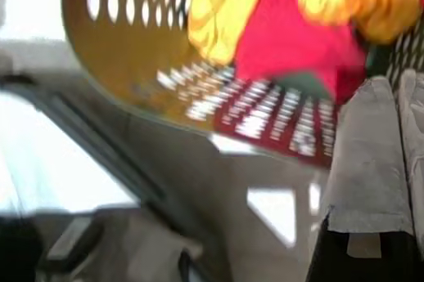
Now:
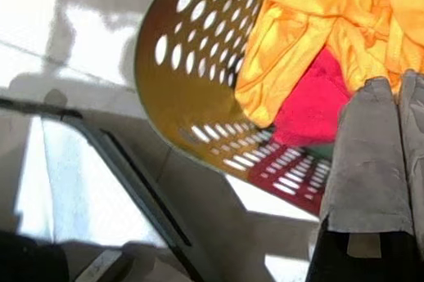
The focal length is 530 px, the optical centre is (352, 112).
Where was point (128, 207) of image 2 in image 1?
[93, 170]
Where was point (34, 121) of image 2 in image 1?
out of view
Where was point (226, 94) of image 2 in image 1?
[178, 36]
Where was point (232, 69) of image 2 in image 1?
[181, 8]
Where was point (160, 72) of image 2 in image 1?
[97, 26]
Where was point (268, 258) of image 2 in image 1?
[251, 194]
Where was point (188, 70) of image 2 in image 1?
[130, 18]
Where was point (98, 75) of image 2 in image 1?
[41, 31]
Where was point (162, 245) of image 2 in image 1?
[134, 203]
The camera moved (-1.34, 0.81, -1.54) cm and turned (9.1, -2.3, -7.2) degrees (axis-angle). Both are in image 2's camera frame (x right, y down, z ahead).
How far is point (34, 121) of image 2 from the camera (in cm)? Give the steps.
In image 1: out of view, so can't triangulate
Estimated depth ≈ 38.9 cm
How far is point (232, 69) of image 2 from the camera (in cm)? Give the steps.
In image 1: (181, 8)
Lens distortion: small
Corrected for the turn = (181, 8) rotated by (-9.1, 2.3, 7.2) degrees = (216, 75)
Disparity in x = 216 − 232 = -16 px
Pixels from centre = 216 − 352 = -136 px
Depth = (focal length × move right − pixels from centre × move ahead) / disparity = (530 × (-1.34) − (-136) × (-1.54)) / (-16) = (-710.2 − 209.44) / (-16) = -919.64 / (-16) = 57.5 cm
